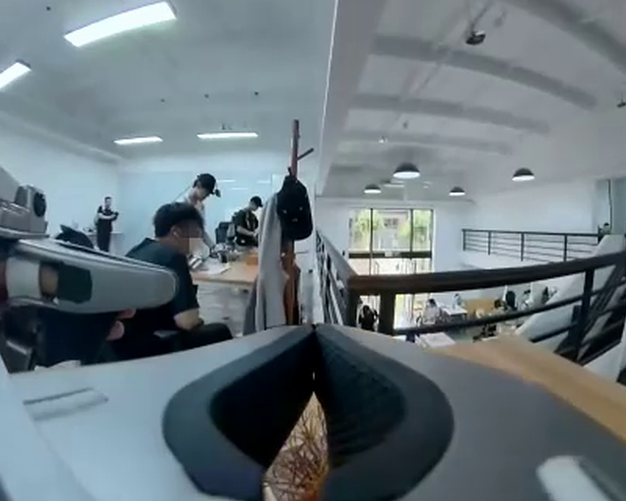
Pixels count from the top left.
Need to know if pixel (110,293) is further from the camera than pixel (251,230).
no

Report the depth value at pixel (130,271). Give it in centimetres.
13 cm

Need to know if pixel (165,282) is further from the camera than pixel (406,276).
no

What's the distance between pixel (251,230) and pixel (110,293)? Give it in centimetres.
337 cm

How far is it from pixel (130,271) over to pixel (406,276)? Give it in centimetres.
91 cm

